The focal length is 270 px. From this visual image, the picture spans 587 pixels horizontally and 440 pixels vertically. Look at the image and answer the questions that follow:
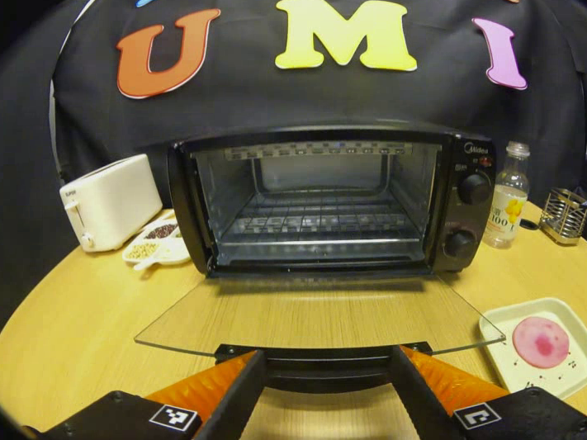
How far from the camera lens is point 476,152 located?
191 mm

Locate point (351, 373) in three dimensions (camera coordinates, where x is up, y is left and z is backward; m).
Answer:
(-0.105, -0.032, -0.131)

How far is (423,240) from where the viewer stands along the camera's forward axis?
25.2 centimetres

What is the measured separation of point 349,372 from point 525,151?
38.1 centimetres

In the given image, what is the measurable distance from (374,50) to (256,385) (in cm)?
69.7

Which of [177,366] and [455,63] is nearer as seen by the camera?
[177,366]

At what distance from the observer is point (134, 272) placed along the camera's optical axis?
34.8 cm

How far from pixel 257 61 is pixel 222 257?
0.508 m

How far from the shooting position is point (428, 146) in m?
0.208

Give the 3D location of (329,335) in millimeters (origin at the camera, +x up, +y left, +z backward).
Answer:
(-119, -30, -216)

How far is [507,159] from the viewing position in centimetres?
27.4

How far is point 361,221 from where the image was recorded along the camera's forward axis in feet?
1.094

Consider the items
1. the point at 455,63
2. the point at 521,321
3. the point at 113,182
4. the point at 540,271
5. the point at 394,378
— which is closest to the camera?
the point at 394,378

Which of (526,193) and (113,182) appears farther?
(113,182)

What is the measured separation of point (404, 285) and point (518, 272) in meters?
0.173

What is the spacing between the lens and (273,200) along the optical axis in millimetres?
428

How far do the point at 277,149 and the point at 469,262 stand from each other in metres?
0.243

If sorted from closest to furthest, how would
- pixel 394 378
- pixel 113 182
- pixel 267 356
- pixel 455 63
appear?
pixel 394 378, pixel 267 356, pixel 113 182, pixel 455 63

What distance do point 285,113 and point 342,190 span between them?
252 millimetres

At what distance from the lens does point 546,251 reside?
0.897 ft

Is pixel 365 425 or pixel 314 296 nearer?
pixel 365 425

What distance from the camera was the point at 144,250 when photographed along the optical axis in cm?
37.8

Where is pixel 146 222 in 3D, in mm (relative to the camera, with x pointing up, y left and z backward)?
(2, 314, -500)
